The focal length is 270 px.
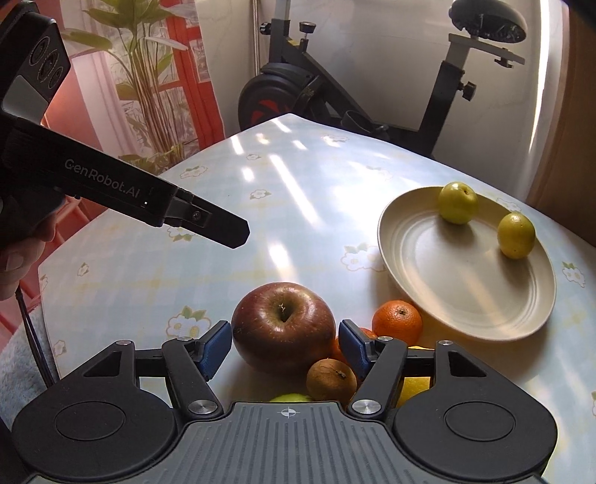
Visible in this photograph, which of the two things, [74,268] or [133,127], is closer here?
[74,268]

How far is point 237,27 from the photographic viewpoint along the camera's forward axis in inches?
36.37

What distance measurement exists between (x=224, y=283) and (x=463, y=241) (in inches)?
9.80

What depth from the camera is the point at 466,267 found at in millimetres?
230

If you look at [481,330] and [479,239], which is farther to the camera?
[479,239]

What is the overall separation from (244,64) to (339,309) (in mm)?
1317

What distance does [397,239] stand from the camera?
258mm

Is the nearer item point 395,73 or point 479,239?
point 479,239

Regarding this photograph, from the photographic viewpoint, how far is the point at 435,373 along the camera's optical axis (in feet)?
0.222

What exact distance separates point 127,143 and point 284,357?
754mm

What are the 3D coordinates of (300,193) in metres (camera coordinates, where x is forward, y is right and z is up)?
(0.344, 0.019, 0.085)

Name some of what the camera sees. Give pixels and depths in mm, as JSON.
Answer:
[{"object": "red apple", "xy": [284, 325], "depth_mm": 136}]

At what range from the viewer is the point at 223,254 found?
283 mm

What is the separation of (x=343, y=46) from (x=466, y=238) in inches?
41.19

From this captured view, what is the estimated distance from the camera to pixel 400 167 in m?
0.371

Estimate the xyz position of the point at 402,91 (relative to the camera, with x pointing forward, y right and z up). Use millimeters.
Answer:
(851, 447, 646)

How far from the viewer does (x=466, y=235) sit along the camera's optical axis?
0.256m

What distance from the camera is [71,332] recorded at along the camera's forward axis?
0.231 m
